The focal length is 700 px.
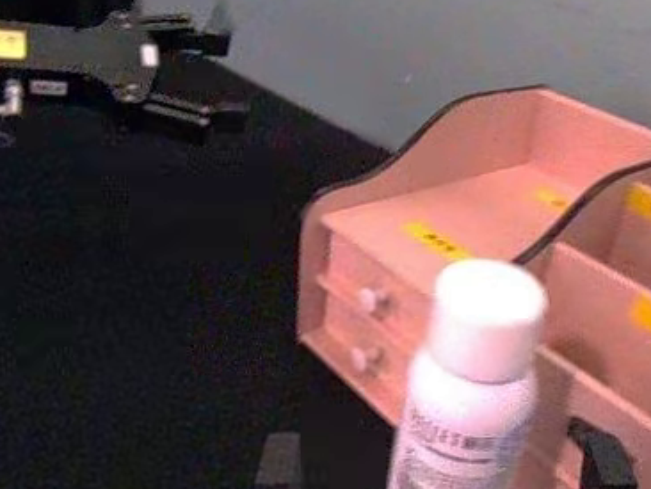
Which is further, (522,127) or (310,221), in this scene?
(522,127)

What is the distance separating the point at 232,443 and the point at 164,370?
6.7cm

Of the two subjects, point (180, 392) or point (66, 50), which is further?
point (66, 50)

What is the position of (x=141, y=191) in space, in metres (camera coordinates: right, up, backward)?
(-0.144, 0.042, -0.576)

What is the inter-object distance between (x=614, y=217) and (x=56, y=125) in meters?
0.527

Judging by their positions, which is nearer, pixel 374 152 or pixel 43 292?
pixel 43 292

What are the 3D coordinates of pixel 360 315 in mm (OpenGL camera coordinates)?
(19, -38, -380)

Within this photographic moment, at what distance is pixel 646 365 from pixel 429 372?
0.450ft

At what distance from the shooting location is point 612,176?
0.340 meters

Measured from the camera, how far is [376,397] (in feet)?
1.217

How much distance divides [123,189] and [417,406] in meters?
0.411

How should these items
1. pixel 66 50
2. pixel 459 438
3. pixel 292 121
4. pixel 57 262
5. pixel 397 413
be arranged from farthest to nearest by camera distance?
pixel 292 121
pixel 57 262
pixel 66 50
pixel 397 413
pixel 459 438

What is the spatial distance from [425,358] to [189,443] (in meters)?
0.166

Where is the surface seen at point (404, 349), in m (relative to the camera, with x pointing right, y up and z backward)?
(0.040, -0.053, -0.351)

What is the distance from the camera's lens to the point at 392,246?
14.07 inches

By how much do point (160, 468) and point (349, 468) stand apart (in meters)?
0.086

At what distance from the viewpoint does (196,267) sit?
483 millimetres

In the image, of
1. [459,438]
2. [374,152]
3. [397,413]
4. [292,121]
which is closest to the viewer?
[459,438]

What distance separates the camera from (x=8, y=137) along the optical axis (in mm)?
442

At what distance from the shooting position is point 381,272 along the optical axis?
0.355 m

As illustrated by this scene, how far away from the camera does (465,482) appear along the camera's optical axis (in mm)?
224

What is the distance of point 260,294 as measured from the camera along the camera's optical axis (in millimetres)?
460

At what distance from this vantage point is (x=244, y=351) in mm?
407
